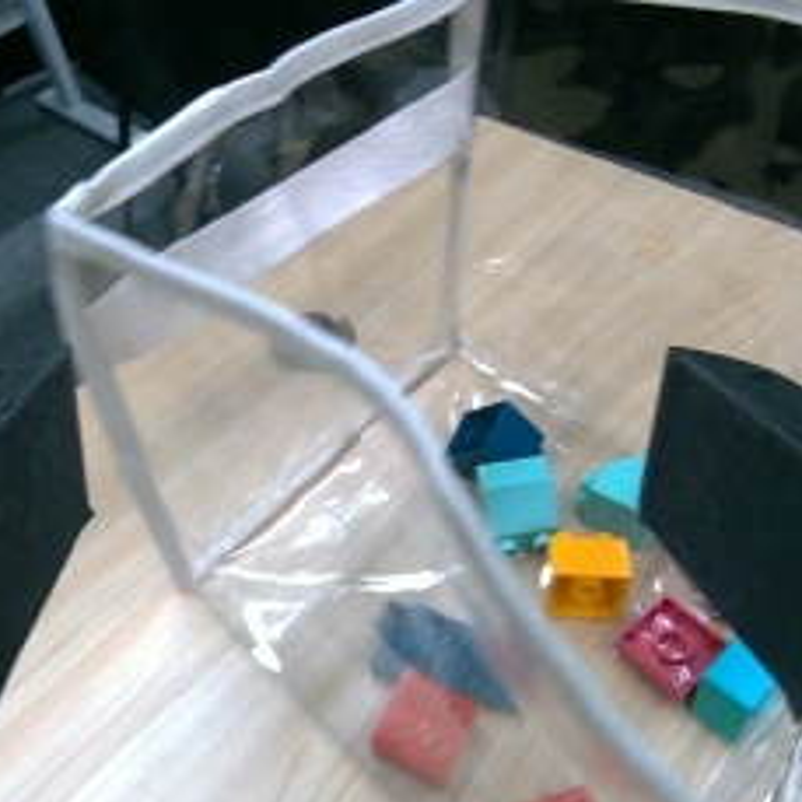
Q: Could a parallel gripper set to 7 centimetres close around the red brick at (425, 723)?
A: yes
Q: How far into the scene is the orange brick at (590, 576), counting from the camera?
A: 30.5 centimetres
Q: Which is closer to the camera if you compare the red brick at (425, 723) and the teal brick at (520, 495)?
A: the red brick
